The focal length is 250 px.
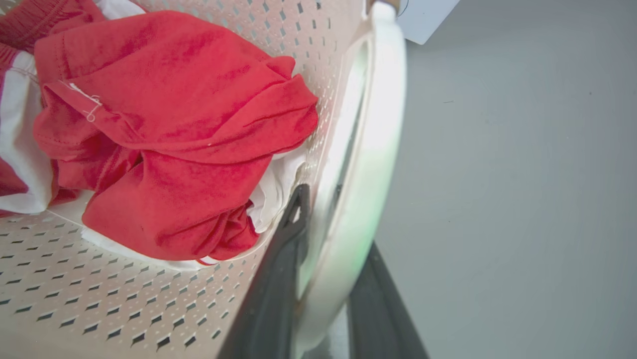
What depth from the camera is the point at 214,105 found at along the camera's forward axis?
0.161m

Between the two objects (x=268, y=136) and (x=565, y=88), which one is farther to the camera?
(x=565, y=88)

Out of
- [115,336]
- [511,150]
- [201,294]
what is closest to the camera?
[115,336]

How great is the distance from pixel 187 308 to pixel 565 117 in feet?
2.124

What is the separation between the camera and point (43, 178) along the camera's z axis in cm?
18.1

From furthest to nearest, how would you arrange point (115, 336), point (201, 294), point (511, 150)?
point (511, 150) > point (201, 294) > point (115, 336)

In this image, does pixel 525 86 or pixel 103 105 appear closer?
pixel 103 105

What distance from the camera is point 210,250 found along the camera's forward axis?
17.7 centimetres

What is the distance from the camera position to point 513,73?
17.16 inches

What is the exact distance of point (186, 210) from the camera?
0.161 m

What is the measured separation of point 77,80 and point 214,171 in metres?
0.119

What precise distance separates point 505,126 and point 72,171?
0.587 meters

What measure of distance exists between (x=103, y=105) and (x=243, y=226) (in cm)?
12.9

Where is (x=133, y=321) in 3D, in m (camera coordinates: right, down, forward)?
(-0.115, 0.090, 0.148)

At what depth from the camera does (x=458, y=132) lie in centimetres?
42.3

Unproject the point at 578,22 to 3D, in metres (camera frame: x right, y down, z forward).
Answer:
(0.519, -0.308, 0.442)

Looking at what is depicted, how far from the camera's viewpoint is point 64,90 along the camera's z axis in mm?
160

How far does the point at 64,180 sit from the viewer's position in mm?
175

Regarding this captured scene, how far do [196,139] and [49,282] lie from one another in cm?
13.8

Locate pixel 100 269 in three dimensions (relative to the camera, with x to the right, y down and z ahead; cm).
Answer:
(-16.0, 6.8, 17.5)

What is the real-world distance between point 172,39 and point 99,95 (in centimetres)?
6.5

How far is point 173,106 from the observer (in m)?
0.166

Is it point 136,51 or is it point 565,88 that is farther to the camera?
point 565,88
